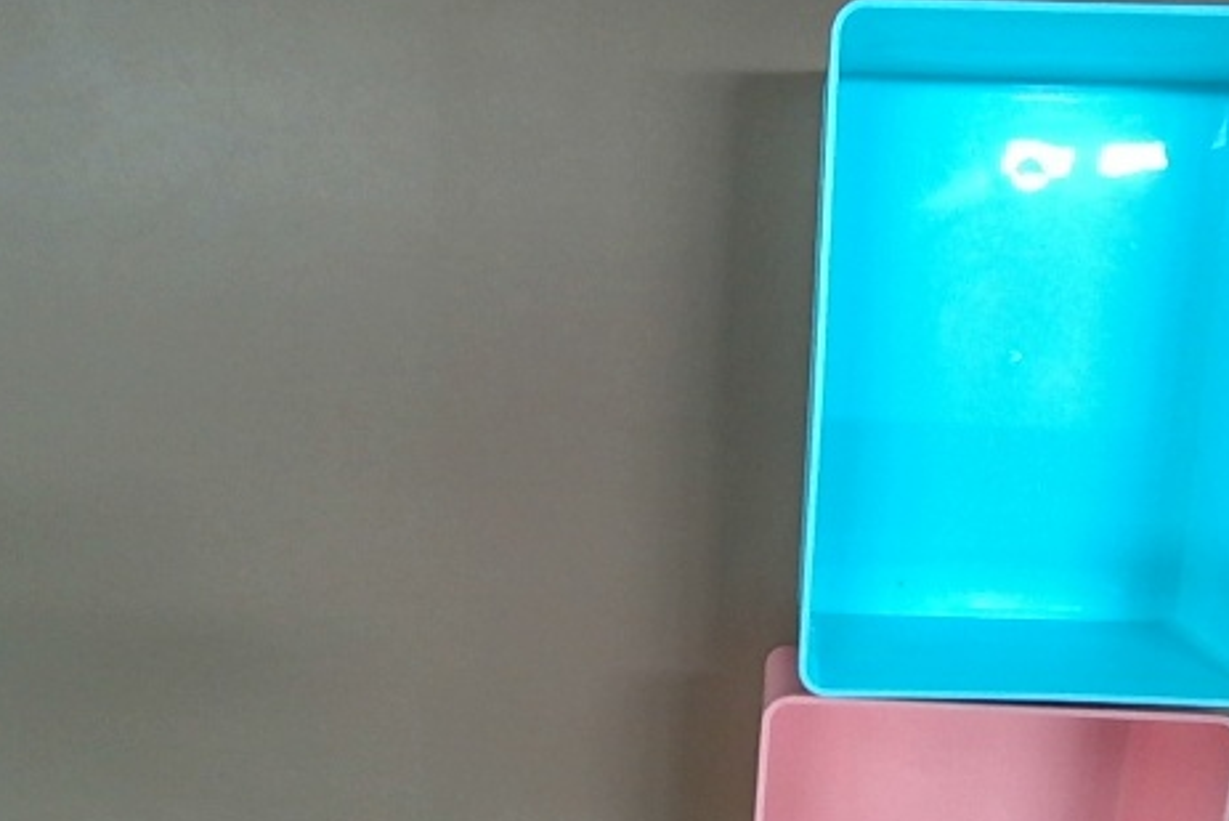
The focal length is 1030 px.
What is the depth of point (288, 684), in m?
0.616
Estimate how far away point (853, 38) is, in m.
0.475
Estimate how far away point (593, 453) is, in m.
0.581
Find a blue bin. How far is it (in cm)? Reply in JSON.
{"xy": [1094, 205], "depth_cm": 54.4}
